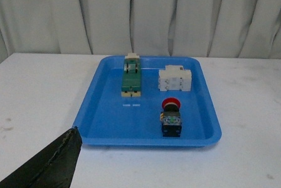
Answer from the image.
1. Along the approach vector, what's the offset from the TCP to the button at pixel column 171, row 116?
0.286 m
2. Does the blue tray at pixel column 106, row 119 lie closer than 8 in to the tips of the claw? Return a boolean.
false
